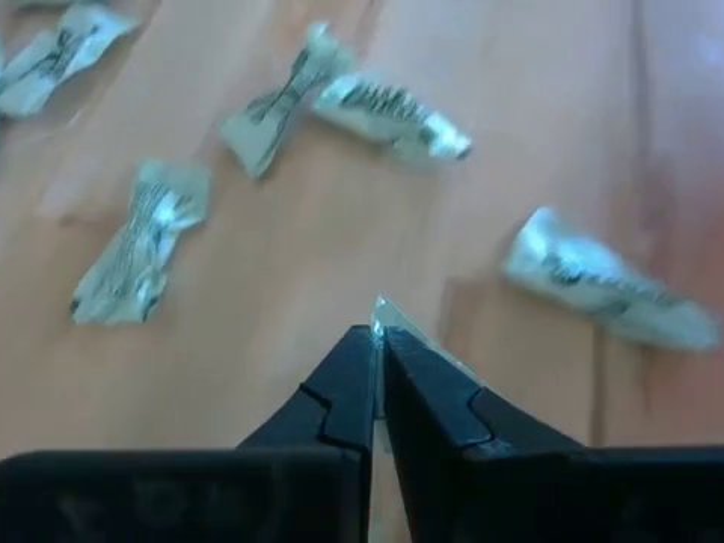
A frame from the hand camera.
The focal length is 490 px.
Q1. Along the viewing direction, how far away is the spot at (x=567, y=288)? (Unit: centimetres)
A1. 13.9 cm

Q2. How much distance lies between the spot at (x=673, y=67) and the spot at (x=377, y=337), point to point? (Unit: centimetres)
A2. 17.0 cm

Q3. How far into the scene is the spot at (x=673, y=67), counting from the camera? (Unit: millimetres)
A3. 189 mm

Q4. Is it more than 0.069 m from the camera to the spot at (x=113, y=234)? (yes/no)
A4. yes

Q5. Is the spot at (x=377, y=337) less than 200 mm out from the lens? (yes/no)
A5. yes

